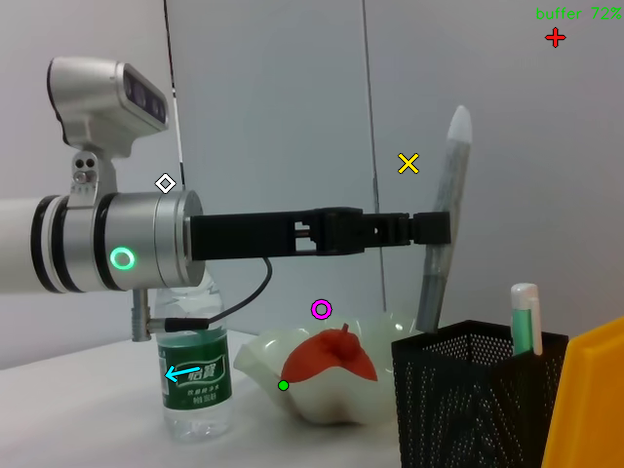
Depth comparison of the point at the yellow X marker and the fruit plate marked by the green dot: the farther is the point at the yellow X marker.
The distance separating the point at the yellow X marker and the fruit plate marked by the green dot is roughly 10.6 inches.
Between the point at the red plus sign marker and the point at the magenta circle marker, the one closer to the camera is the point at the red plus sign marker.
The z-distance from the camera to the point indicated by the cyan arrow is 19.4 inches.
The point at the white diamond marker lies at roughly 36.5 inches from the camera.
